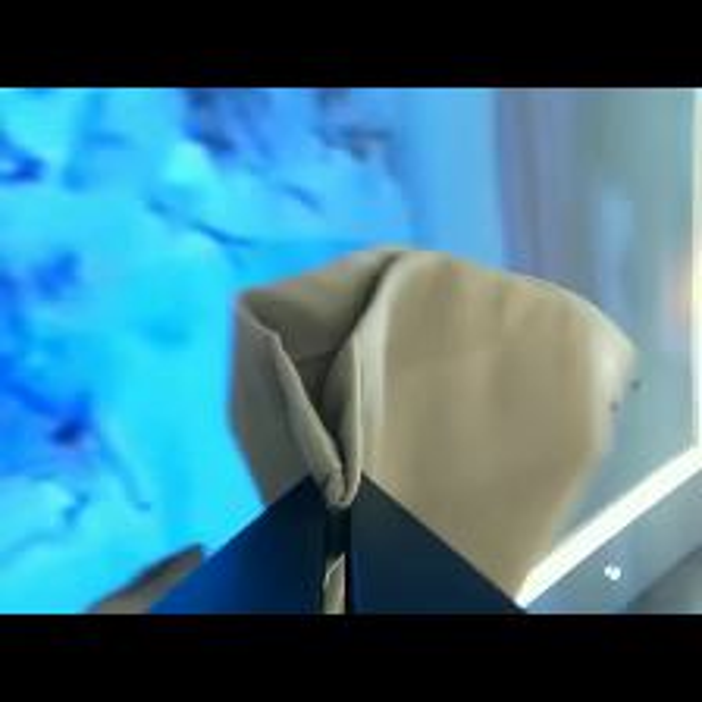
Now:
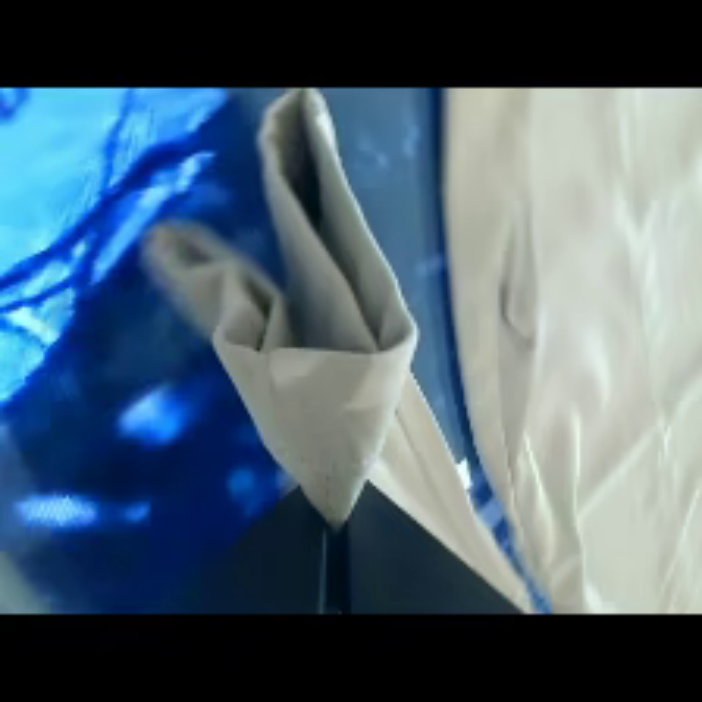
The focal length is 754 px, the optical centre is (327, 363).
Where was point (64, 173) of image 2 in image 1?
out of view
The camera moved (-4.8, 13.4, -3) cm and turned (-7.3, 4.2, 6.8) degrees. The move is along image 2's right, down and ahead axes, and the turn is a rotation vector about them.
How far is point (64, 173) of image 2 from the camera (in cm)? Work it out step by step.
Same point in image 1: out of view, so can't triangulate
Depth ~ 21.8 cm
